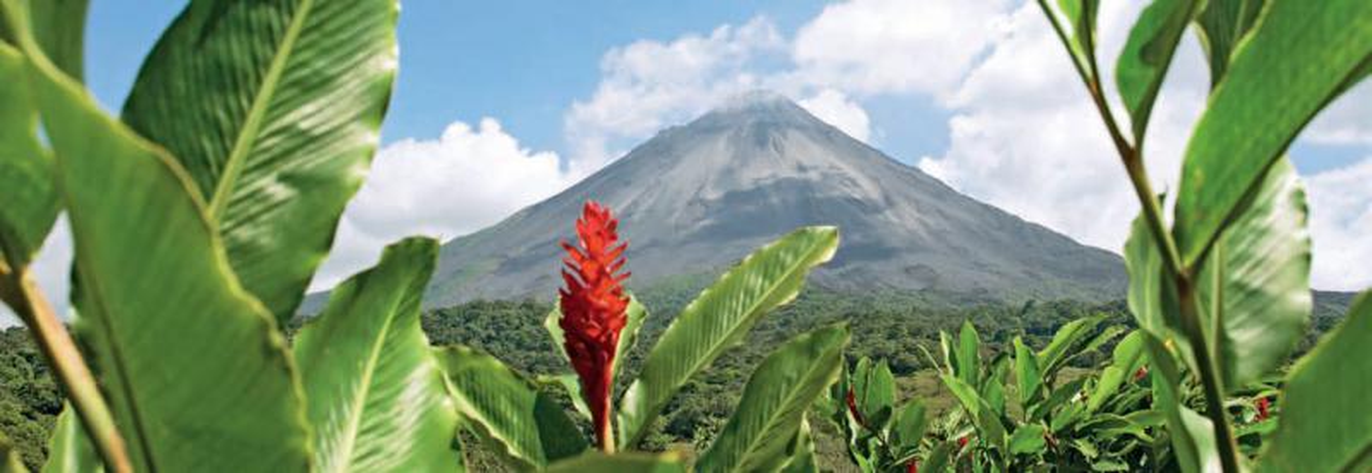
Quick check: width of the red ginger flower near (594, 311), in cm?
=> 6.6 cm
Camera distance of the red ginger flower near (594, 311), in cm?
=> 119.1 cm
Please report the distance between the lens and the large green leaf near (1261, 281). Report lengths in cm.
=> 109.2 cm
